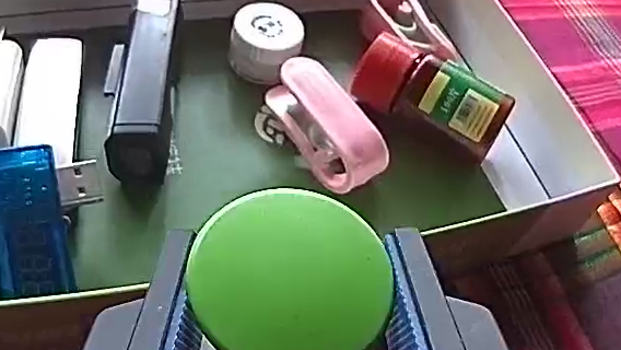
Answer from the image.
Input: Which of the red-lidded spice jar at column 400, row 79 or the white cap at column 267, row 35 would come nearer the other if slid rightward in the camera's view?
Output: The white cap.
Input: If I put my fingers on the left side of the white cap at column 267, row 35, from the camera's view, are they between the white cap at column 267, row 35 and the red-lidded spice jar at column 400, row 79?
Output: No.
